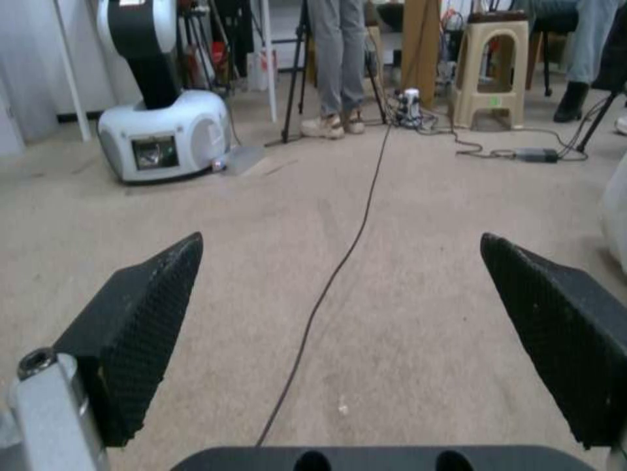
(1) how far away is the spot at pixel (350, 275) from the spot at pixel (440, 188)
(Unit: inches) Answer in JSON.
Solution: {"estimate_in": 23.1}
(2) How far apart, point to point, are the spot at pixel (345, 275) and the spot at pixel (157, 90), in inches? Answer in JSON.
Solution: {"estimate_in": 40.6}
(3) What depth does the camera see the spot at pixel (157, 90) at, in inches? Answer in JSON.
Solution: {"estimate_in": 52.2}
(4) Distance of the spot at pixel (563, 140) relative to the spot at pixel (344, 261), in inches? Answer in JSON.
Solution: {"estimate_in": 55.3}
(5) The spot at pixel (440, 188) vs the spot at pixel (350, 275): is the first one nearer the camera? Answer in JSON.
Solution: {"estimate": false}
(6) Give me the depth of the spot at pixel (563, 140). (Unit: inches) Answer in JSON.
Solution: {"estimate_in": 62.4}
(7) Could you figure out which of the spot at pixel (344, 261) and the spot at pixel (479, 326) is farther away? Answer in JSON.
Solution: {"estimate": "spot at pixel (344, 261)"}
(8) Estimate how far from the lens the spot at pixel (345, 275) is. (Unit: inches) Answer in JSON.
Solution: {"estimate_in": 33.2}
